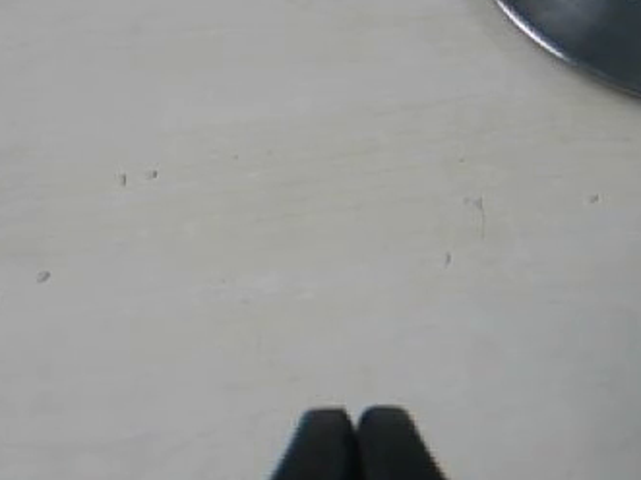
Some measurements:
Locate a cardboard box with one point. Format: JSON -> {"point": null}
